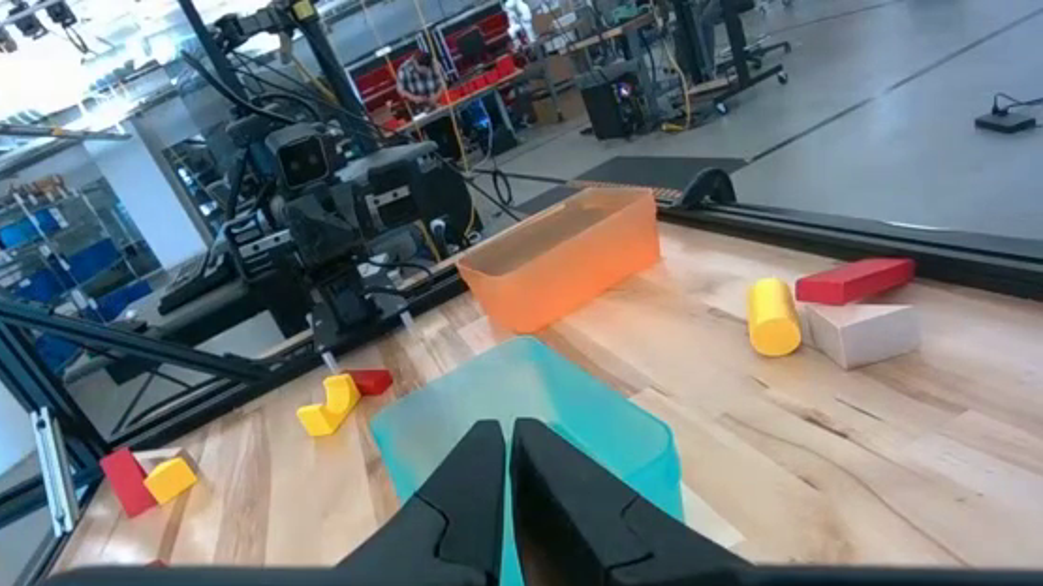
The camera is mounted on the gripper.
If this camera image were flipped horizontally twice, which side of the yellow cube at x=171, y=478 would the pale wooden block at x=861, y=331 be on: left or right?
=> right
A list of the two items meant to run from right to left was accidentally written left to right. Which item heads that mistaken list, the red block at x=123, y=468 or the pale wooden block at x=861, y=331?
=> the red block
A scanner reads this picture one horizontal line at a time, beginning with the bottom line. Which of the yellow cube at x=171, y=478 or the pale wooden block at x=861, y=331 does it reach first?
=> the yellow cube
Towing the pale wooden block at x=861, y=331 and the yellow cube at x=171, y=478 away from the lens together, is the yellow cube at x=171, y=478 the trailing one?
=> no
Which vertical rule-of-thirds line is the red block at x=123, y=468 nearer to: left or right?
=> left
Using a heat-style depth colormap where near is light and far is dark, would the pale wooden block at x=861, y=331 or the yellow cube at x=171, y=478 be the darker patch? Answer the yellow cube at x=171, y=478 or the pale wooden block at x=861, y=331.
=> the yellow cube
